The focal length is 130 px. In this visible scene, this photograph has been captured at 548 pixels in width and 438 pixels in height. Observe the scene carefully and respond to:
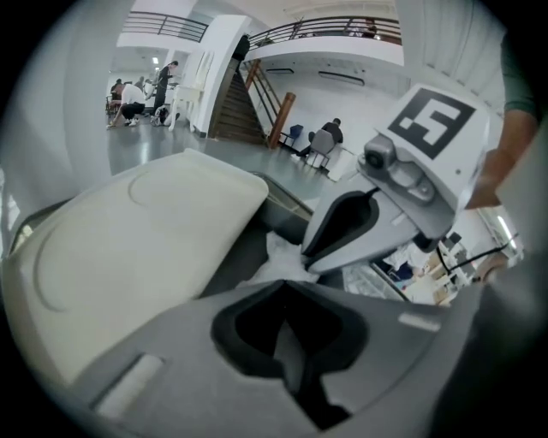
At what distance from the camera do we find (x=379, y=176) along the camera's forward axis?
10.3 centimetres

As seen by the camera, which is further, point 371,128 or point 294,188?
point 371,128

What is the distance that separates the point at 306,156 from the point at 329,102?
5.383ft

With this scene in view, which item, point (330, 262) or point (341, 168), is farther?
point (341, 168)

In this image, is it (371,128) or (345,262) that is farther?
(371,128)

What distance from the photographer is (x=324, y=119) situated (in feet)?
9.20

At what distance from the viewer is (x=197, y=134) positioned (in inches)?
64.40

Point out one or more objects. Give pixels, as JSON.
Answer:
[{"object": "plastic wrapping", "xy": [278, 257]}, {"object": "raised lid", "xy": [146, 249]}]

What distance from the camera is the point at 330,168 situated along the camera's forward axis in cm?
306.4

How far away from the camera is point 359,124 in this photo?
2.38 meters

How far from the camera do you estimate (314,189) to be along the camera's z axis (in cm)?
177.9

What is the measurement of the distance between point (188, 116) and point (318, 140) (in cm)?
264.2

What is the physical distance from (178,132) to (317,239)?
8.284 feet

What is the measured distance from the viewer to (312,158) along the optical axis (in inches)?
115.53

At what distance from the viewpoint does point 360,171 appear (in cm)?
12.7

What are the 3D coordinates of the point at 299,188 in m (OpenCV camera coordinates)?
(0.241, -0.371, 1.555)

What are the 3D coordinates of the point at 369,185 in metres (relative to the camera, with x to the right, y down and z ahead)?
(0.092, -0.034, 0.115)
